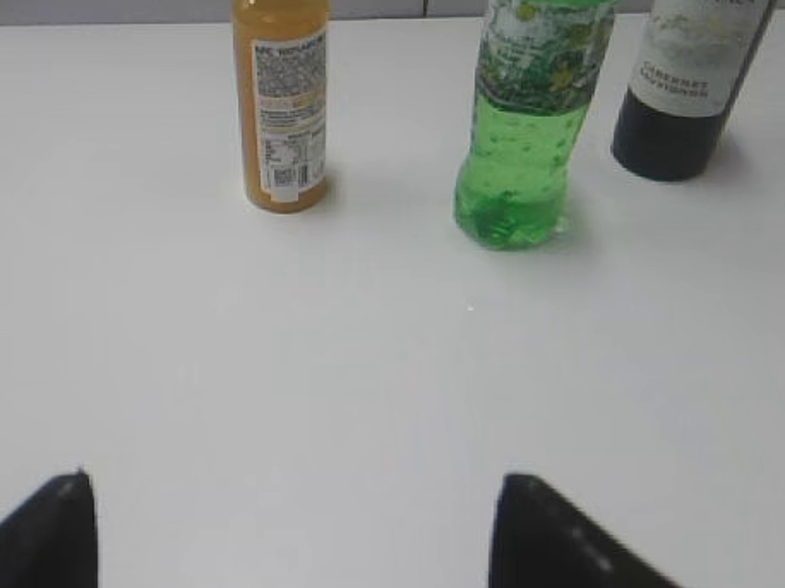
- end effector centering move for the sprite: Right: 4.7in; up: 1.2in
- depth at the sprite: 16.1in
